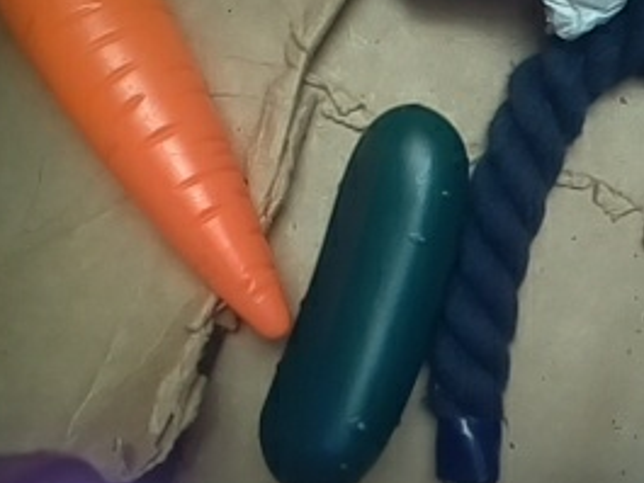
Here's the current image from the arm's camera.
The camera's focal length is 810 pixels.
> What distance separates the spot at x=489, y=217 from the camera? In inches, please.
about 6.0 in
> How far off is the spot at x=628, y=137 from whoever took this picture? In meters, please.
about 0.165 m
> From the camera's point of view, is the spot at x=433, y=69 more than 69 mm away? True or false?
true
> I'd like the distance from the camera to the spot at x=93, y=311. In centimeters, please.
about 17.1 cm
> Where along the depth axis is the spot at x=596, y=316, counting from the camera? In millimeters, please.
about 164 mm
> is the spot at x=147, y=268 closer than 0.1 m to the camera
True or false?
false
